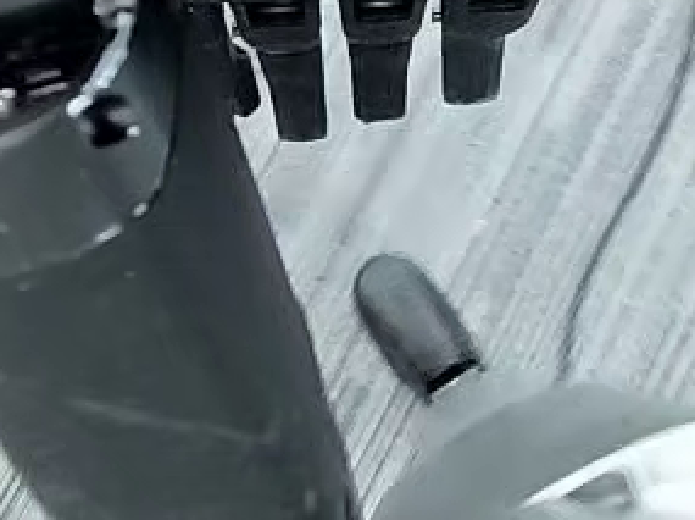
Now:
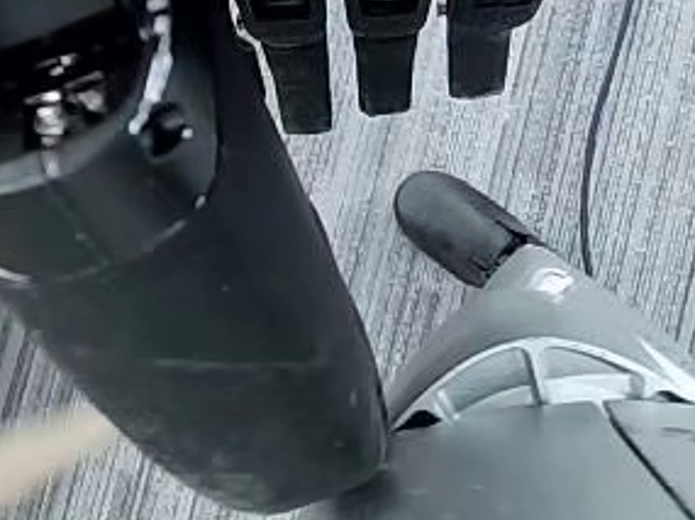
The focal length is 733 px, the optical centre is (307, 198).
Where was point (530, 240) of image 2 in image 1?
[475, 364]
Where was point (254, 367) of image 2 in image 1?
on the gripper
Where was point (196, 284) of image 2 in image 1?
on the gripper
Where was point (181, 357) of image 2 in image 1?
on the gripper
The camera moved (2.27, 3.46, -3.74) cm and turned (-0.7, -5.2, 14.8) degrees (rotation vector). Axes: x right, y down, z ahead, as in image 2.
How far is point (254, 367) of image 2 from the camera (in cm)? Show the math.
Match in image 1: it moves with the camera, so can't triangulate
Estimated depth ≈ 8.8 cm
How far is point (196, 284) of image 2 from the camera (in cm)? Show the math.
Match in image 1: it moves with the camera, so can't triangulate
Estimated depth ≈ 7.6 cm
